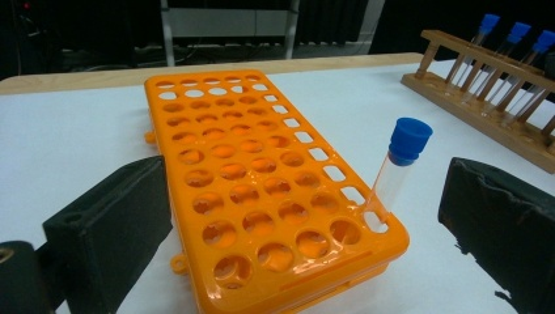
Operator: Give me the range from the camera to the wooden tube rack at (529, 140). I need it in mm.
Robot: 352mm
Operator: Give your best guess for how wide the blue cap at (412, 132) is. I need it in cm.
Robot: 1.5cm
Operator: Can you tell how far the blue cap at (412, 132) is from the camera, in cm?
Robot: 12.7cm
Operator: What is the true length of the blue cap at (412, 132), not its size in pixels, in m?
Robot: 0.023m
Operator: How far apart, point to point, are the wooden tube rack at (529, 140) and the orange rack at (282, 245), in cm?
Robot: 37.8cm
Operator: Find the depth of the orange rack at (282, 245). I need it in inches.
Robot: 6.0in
